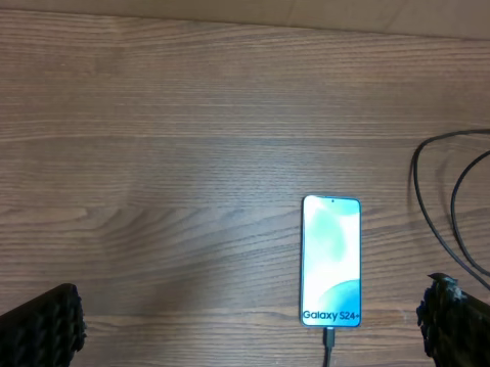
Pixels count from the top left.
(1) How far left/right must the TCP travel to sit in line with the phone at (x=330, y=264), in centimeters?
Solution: Right 10.9 cm
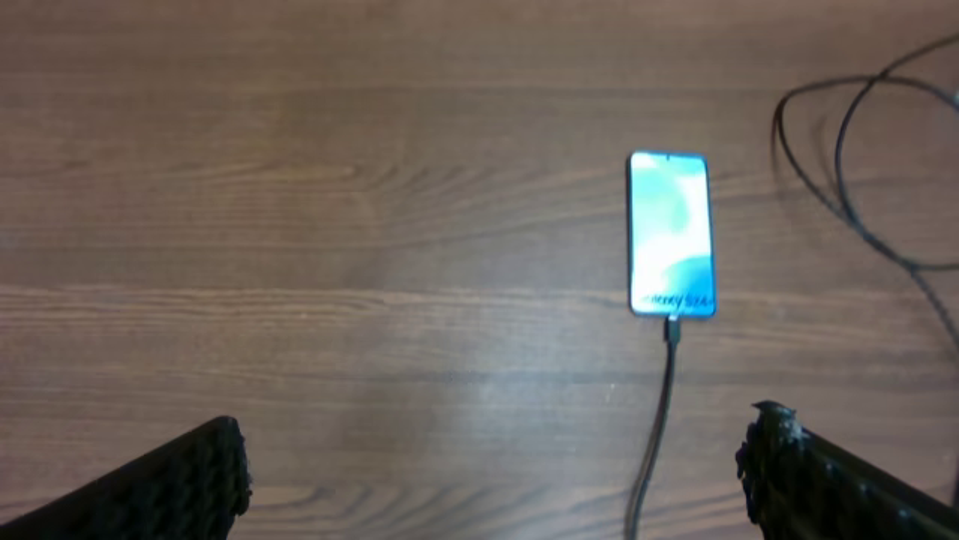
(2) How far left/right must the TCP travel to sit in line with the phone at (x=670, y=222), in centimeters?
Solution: Right 17.5 cm
